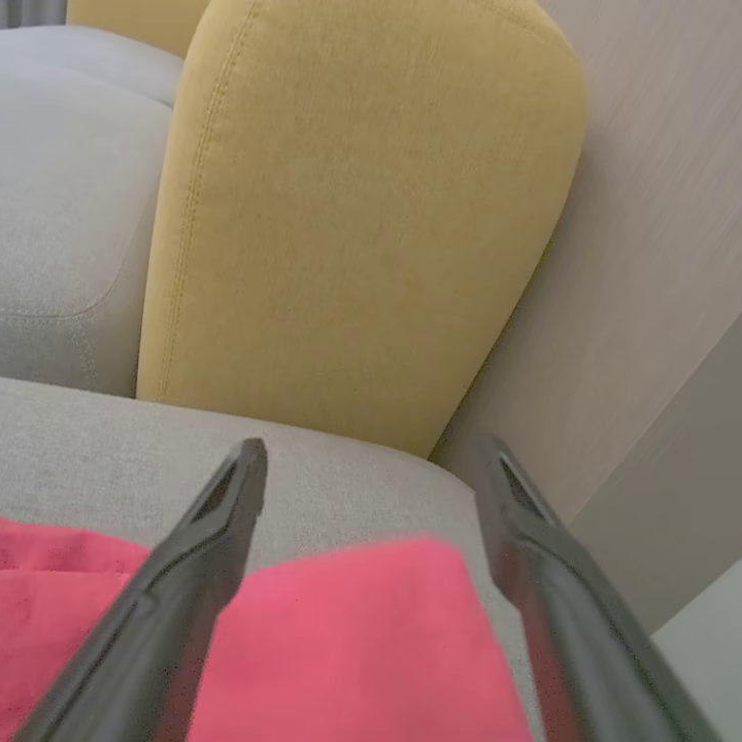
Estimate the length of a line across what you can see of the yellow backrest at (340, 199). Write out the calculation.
Physical size: about 29.7 cm
Endpoints: (165, 164), (546, 242)
Apparent size = sqrt((546 - 165)^2 + (242 - 164)^2) = 389 px
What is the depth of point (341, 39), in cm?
30.5
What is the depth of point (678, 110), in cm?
35.1
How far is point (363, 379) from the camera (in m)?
0.446
